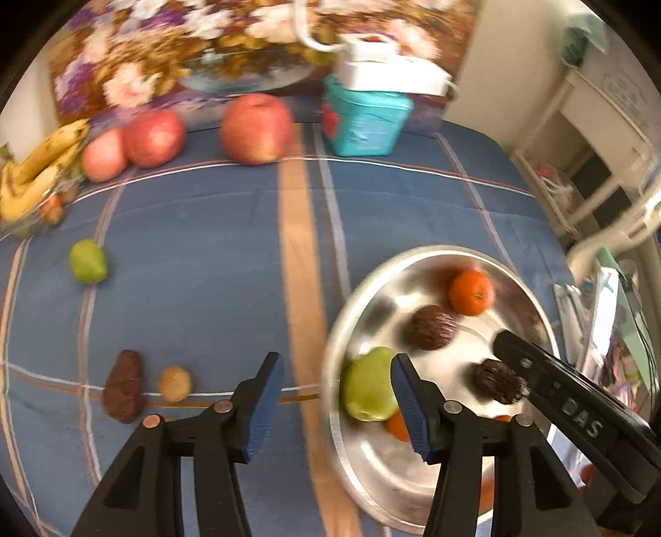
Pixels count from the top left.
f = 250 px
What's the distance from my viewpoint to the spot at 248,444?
6.4 cm.

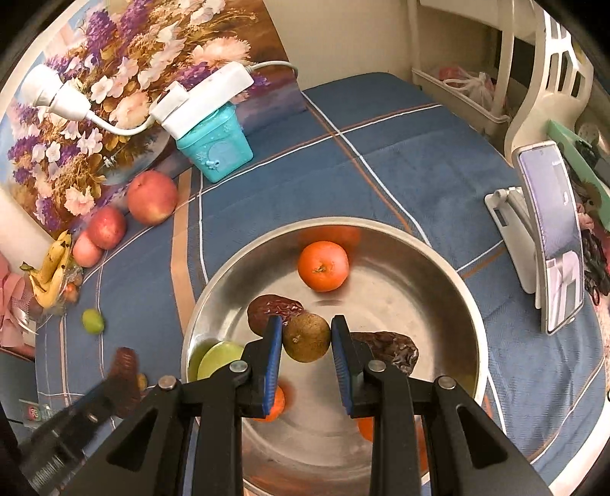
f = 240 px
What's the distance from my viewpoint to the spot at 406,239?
16.2 cm.

